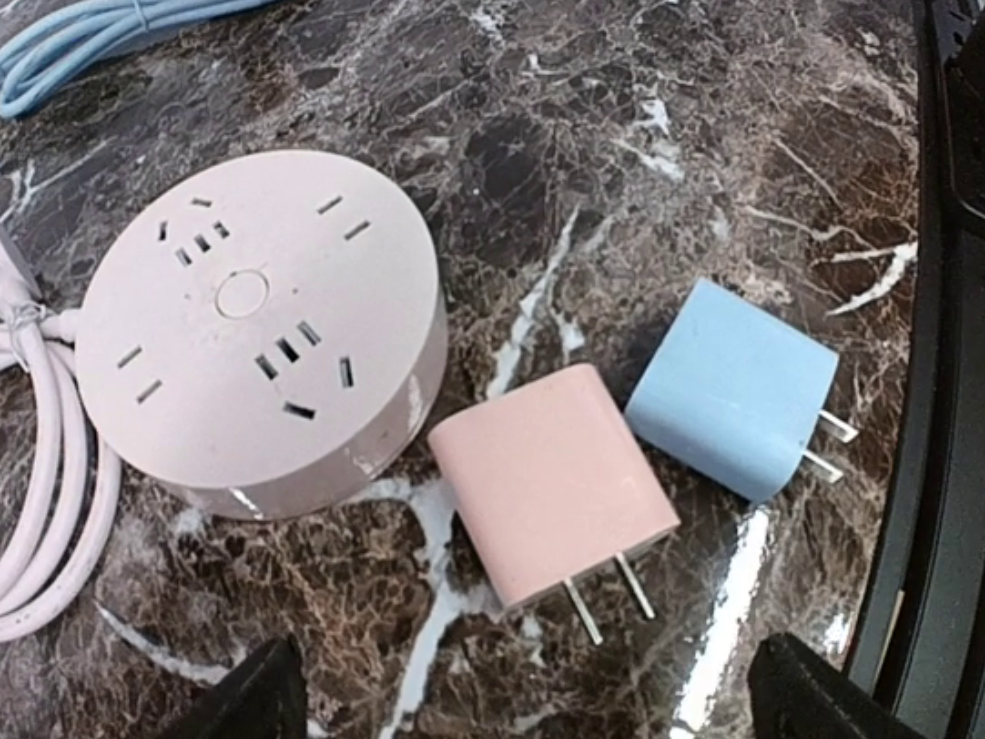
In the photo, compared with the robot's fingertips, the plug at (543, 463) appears higher.
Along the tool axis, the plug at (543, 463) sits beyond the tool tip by 4 centimetres.
